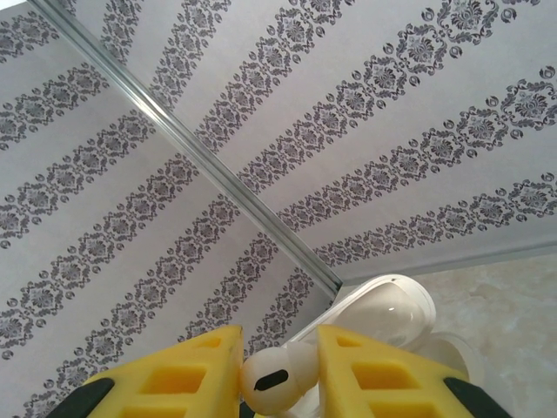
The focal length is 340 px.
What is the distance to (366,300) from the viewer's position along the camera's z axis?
0.320 ft

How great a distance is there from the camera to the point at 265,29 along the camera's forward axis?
1.702ft

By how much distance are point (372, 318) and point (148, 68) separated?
30.11 inches

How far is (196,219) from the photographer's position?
77.4 centimetres

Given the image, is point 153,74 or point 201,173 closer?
point 153,74

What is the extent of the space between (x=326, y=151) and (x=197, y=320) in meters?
0.433

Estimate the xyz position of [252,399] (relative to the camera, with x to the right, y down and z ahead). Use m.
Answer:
(-0.006, 0.045, 0.081)

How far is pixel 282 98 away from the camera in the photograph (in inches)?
23.42

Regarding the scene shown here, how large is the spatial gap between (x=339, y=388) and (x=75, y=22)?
911mm

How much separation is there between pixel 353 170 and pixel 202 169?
0.370 m

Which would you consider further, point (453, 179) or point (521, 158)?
point (453, 179)

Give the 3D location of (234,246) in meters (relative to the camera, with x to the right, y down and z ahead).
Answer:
(-0.104, 0.078, 0.806)

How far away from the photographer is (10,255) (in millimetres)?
576

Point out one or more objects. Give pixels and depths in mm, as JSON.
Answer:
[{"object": "open case lid", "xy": [392, 307], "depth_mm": 95}, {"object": "white earbud", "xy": [271, 380], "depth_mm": 82}]

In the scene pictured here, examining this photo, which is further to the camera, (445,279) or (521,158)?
(445,279)

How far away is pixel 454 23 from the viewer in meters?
0.391

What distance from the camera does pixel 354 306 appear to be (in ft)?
0.324

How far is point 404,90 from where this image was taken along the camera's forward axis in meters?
0.475
